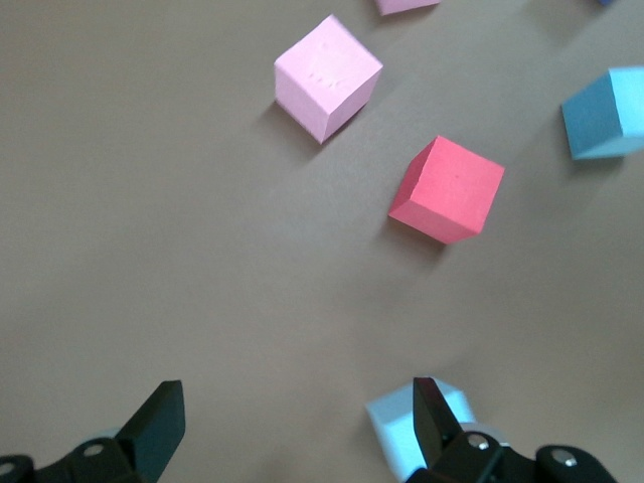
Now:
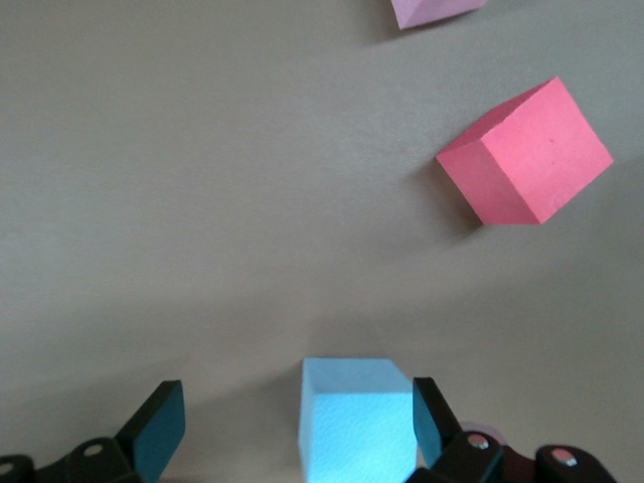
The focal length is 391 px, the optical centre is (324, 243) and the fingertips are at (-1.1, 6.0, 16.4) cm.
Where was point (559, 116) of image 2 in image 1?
[453, 158]
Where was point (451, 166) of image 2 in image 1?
[402, 217]
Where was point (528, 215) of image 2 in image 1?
[468, 231]
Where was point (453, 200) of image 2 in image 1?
[416, 238]
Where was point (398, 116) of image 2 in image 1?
[349, 200]
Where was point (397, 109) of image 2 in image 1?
[346, 196]
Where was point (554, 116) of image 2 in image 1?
[450, 160]
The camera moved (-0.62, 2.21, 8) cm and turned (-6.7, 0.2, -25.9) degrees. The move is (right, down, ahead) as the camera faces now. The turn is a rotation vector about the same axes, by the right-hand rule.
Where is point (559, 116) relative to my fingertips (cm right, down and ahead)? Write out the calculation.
Same point in image 1: (453, 158)
Lens distortion: small
Without the rotation = (453, 158) rotated by (6.7, -0.2, 25.9) degrees = (489, 178)
Parallax in x = 489 - 559 = -70 px
Pixels from centre = 489 - 324 = 165 px
Depth = (focal length · move right - pixels from centre · move ahead) / parallax = (391 · (-0.62) - 165 · 8) / (-70) = (-242.42 - 1320) / (-70) = -1562.42 / (-70) = 22.3 cm
Right of the camera ≈ 13.6 cm
Down from the camera ≈ -7.3 cm
From the fingertips = (right, down, depth) - fingertips = (13.6, -7.3, 22.3) - (-1.1, 6.0, 16.4) = (14.7, -13.3, 5.9) cm
Is that point where the fingertips would close? no
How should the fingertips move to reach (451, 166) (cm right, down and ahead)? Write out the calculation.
Same point in image 1: (402, 217)
Lens distortion: small
Without the rotation = (402, 217) rotated by (6.7, -0.2, 25.9) degrees = (415, 209)
Parallax in y = 209 - 166 = 43 px
Pixels from centre = 209 - 243 = -34 px
Depth = (focal length · move down - pixels from centre · move ahead) / parallax = (391 · 2.21 - (-34) · 8) / 43 = (864.11 - (-272)) / 43 = 1136.11 / 43 = 26.4 cm
Right of the camera = (x - centre x) · depth / focal length = (451 - 324) · 26.4 / 391 = 8.6 cm
Down from the camera = (y - centre y) · depth / focal length = (166 - 243) · 26.4 / 391 = -5.2 cm
From the fingertips = (right, down, depth) - fingertips = (8.6, -5.2, 26.4) - (-1.1, 6.0, 16.4) = (9.7, -11.2, 10.0) cm
Is that point where the fingertips would close? no
